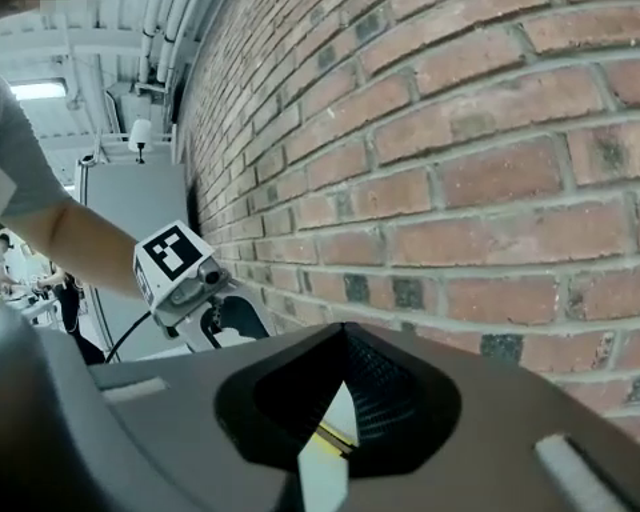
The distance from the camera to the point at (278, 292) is 46 centimeters.
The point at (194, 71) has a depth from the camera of 106 centimeters.
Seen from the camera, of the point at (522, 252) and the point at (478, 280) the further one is the point at (478, 280).
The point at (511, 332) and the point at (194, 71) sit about 208 centimeters from each other.
